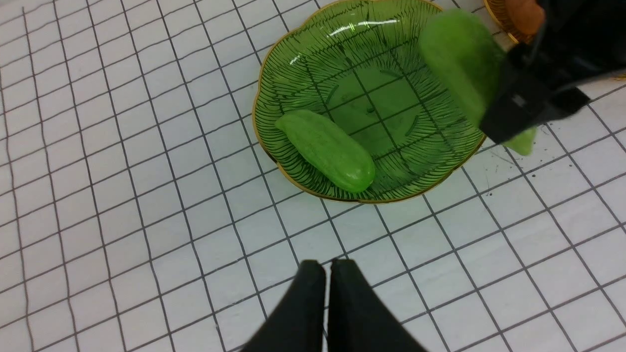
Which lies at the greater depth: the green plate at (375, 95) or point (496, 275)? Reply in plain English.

The green plate at (375, 95) is more distant.

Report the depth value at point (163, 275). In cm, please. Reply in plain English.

I'd say 47.2 cm.

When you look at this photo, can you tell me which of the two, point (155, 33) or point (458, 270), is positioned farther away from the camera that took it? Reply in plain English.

My answer is point (155, 33).

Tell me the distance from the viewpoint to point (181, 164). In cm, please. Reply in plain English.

The camera is 51.9 cm from point (181, 164).

